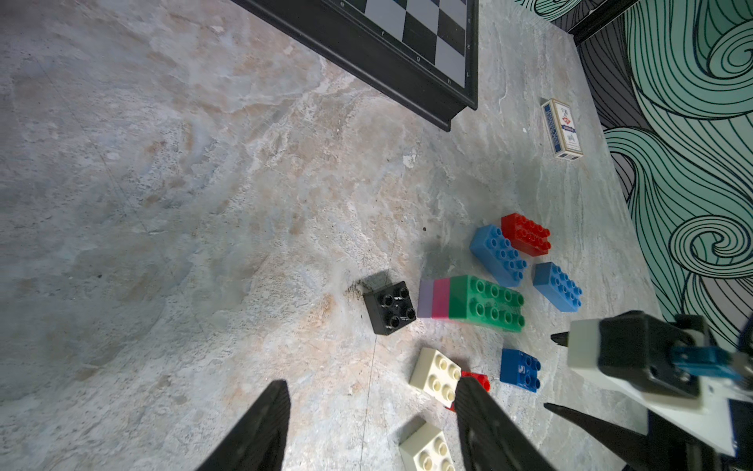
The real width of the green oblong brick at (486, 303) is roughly 0.03 metres.
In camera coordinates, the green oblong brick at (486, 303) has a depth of 0.21 metres.
